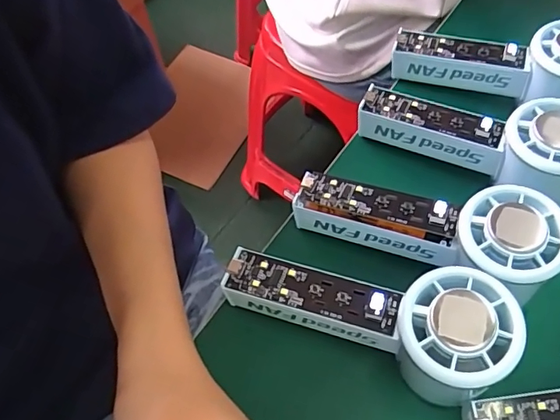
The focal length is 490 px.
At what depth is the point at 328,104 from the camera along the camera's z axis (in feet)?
2.673

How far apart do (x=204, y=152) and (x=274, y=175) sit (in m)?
0.566

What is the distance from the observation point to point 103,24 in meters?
0.311

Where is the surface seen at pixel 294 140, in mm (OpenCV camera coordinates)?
(47, -182, 1292)

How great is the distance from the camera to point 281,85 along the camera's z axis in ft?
2.810

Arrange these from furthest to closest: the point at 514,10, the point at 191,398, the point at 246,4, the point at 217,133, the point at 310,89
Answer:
the point at 217,133
the point at 246,4
the point at 310,89
the point at 514,10
the point at 191,398

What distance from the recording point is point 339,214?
0.280 m

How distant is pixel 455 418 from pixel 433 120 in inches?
7.14

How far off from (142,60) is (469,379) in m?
0.281

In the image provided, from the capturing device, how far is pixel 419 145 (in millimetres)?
324

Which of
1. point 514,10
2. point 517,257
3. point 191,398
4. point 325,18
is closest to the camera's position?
point 191,398

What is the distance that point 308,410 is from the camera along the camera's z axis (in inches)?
10.81

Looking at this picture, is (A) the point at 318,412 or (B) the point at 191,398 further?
(A) the point at 318,412

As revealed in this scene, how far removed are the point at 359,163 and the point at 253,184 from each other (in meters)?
0.824

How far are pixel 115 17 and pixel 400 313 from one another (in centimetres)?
24.6

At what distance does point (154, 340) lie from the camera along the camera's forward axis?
23.5cm

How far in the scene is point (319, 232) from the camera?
0.993 feet

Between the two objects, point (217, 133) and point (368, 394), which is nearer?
point (368, 394)

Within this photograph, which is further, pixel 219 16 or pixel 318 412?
pixel 219 16

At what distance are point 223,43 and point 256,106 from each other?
36.53 inches

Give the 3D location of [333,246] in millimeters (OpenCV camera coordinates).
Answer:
(36, 24, 308)

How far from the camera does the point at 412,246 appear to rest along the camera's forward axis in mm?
274

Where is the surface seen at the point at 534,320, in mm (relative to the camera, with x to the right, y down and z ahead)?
(156, 67, 282)
